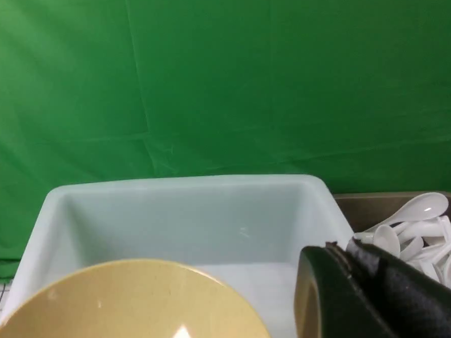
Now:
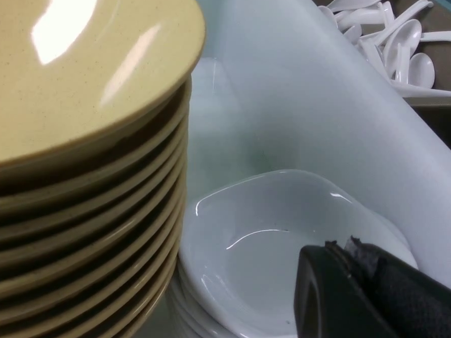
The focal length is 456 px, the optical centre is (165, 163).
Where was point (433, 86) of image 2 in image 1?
out of view
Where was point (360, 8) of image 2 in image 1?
[421, 221]
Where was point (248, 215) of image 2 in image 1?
out of view
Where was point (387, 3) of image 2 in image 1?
[445, 218]
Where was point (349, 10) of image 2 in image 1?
[411, 221]
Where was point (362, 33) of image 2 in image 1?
[424, 244]
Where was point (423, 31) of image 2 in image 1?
out of view
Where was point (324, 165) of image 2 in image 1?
out of view
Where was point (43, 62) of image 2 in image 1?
out of view
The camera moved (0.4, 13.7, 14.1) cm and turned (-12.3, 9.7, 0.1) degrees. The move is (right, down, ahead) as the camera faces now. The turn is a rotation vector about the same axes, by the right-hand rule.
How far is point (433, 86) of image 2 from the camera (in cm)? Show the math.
In image 1: out of view, so can't triangulate
Estimated depth ≈ 54.1 cm
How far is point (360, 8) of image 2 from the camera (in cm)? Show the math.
In image 1: (421, 221)
Lens distortion: small
With the camera's turn undone = (421, 221) rotated by (12.3, -9.7, -0.1) degrees = (327, 121)
Disparity in y = 121 − 8 = 113 px
Pixels from centre = 121 − 163 = -42 px
Depth = (focal length × move down − pixels from centre × move ahead) ÷ disparity = (456 × 13.7 − (-42) × 14.1) ÷ 113 = (6247.2 − (-592.2)) ÷ 113 = 6839.4 ÷ 113 = 60.5 cm
